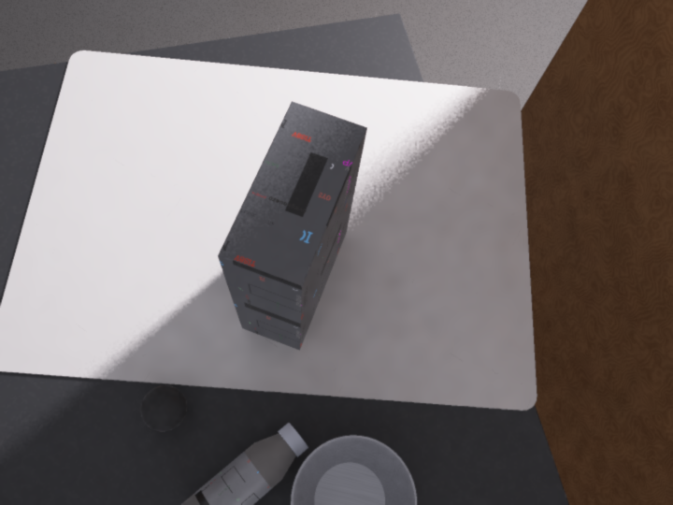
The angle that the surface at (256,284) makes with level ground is 90°.
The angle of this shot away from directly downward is 21°.
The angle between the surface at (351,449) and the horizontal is 58°.
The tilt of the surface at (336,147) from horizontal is 0°.
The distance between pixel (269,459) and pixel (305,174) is 10 inches.
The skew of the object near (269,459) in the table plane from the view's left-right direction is 40°.
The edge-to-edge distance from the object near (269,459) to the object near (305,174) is 3 inches.
